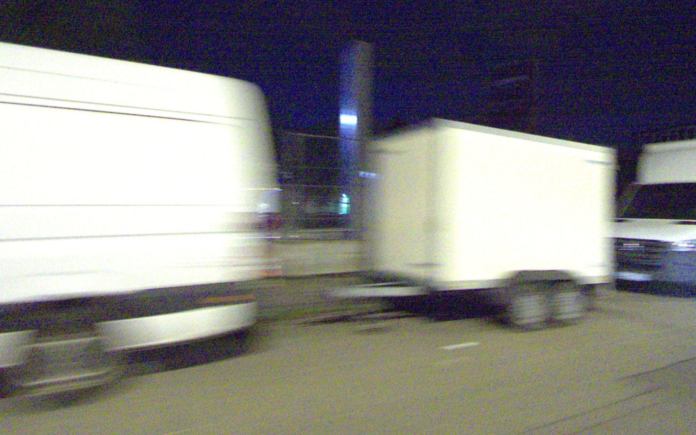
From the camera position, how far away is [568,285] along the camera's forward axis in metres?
6.14

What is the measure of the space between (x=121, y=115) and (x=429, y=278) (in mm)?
3608

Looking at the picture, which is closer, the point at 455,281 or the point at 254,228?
the point at 254,228

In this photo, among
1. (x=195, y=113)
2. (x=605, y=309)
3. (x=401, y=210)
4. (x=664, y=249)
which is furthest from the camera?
(x=664, y=249)

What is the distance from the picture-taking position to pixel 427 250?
5506 mm

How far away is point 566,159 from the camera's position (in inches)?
251

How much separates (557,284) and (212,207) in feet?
14.9

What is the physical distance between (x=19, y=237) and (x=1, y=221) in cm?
15

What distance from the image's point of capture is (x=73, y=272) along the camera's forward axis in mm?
3352

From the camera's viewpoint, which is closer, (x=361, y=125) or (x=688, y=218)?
(x=688, y=218)

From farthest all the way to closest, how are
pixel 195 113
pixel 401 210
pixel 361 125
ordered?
pixel 361 125, pixel 401 210, pixel 195 113

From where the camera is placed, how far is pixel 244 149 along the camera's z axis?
13.5 ft

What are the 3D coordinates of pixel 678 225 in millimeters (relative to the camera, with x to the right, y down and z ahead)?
(5875, 131, 8200)

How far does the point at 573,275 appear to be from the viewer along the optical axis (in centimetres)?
606

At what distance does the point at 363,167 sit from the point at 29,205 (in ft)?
29.0

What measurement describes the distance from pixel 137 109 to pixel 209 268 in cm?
137

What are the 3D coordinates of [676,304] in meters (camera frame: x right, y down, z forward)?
(5.44, 1.37, 7.68)

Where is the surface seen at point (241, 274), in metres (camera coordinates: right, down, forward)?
(-0.98, 0.50, 4.21)

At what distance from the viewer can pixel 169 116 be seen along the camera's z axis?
3.79m

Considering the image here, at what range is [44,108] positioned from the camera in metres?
3.33

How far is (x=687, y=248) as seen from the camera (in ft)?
26.4

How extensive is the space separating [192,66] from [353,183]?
25.8 feet
